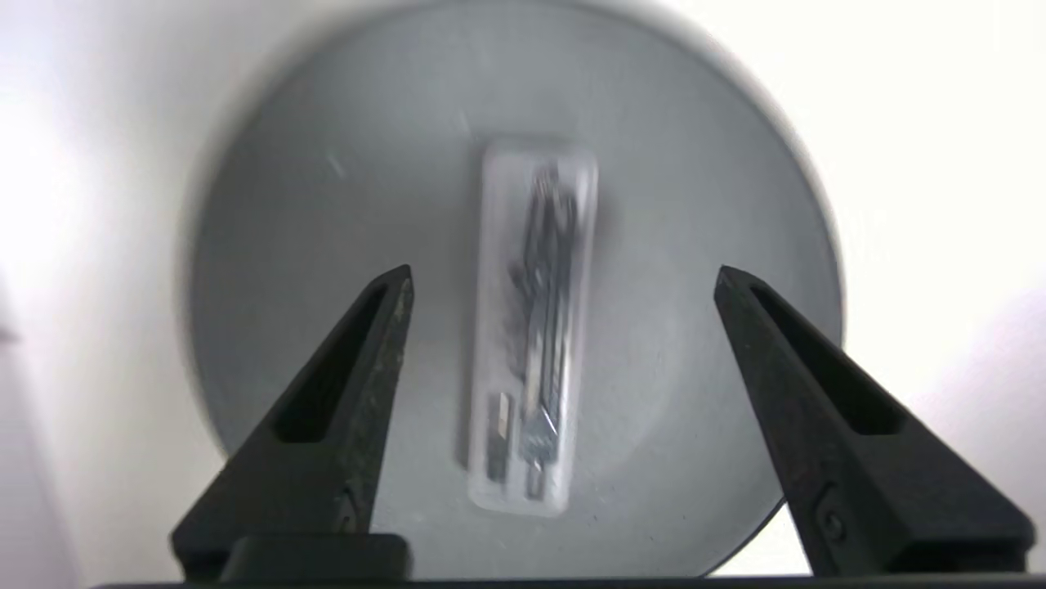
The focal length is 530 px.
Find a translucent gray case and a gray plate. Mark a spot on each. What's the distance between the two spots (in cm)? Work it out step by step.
Translucent gray case: pixel (531, 326), depth ≈ 19.1 cm
Gray plate: pixel (326, 204), depth ≈ 19.1 cm
Offset across the image ≈ 8.7 cm
Depth offset = 19.1 - 19.1 = 0.0 cm
Distance = √(offset across the image² + depth offset²) = √(8.7² + 0.0²) = 8.7 cm
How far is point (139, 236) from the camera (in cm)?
21.9
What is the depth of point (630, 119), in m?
0.170
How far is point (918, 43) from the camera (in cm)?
16.9
